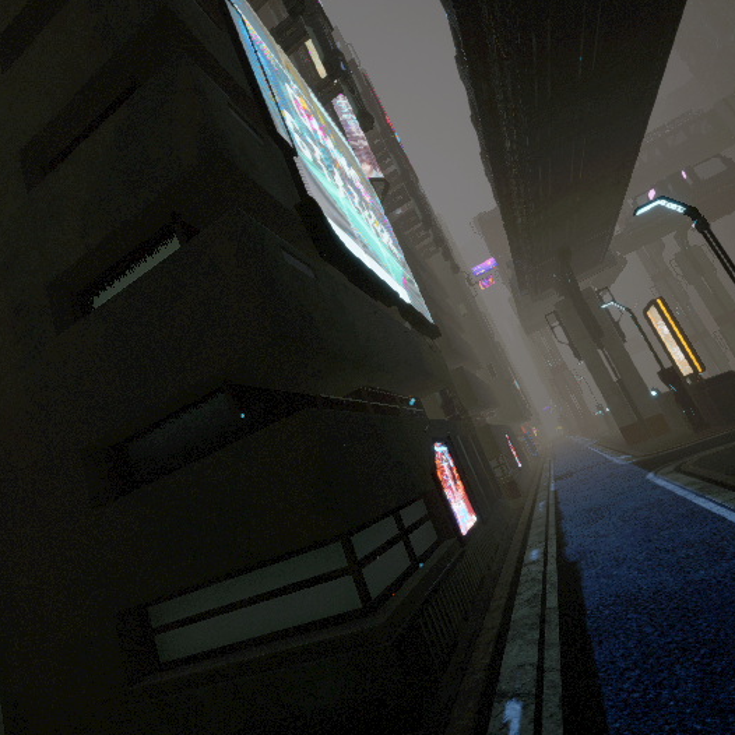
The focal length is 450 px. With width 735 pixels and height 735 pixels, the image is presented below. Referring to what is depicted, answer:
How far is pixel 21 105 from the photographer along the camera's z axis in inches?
333

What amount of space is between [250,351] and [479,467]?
9999 millimetres

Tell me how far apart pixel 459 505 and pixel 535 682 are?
5158mm

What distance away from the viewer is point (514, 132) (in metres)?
14.8

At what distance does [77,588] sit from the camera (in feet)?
21.0

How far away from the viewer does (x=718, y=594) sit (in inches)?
203

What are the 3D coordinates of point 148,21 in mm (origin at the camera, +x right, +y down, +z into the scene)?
(-3579, -5620, 7309)

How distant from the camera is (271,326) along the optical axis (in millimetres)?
5665

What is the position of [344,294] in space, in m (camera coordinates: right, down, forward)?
(-0.49, -1.46, 9.01)

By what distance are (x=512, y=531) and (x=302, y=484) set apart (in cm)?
965

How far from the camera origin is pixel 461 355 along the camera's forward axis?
2447 cm

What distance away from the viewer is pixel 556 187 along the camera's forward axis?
1882 cm

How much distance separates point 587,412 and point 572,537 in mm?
57584

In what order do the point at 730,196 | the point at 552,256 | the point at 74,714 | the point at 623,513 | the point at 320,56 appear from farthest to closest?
the point at 730,196, the point at 552,256, the point at 320,56, the point at 623,513, the point at 74,714

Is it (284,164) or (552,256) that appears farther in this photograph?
(552,256)

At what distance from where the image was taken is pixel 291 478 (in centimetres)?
529

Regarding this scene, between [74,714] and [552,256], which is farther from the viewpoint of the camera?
[552,256]

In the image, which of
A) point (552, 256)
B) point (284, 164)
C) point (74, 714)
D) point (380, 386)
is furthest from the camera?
point (552, 256)

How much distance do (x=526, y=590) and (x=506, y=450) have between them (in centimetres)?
1608

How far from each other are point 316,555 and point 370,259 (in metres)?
7.95

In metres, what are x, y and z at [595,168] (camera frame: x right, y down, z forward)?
(8.97, -7.83, 18.56)

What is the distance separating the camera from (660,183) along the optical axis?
155ft

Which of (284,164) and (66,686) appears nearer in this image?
(66,686)
